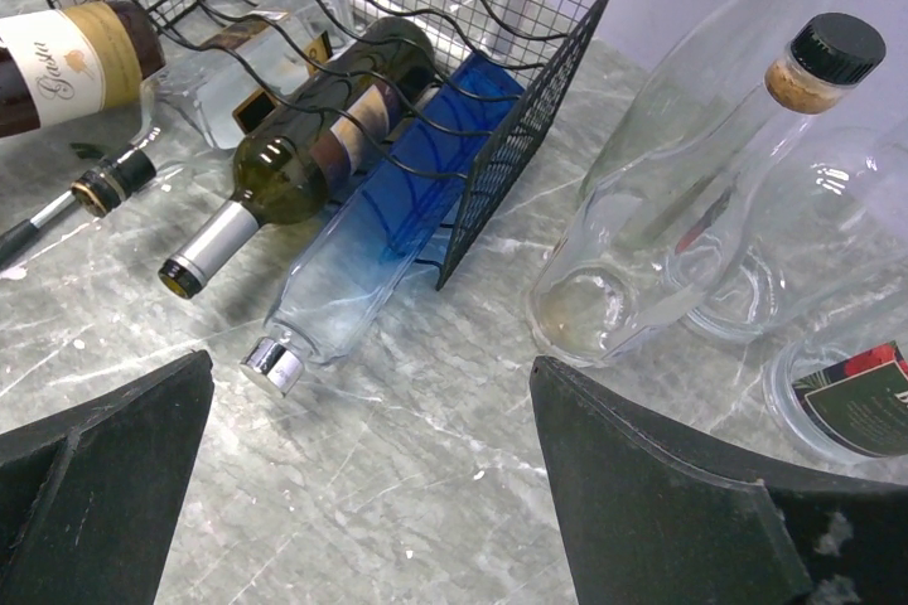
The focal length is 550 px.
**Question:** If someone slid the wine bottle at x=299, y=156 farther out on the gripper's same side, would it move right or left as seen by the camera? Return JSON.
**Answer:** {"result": "left"}

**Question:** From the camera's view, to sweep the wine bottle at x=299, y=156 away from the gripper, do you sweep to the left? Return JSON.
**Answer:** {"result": "yes"}

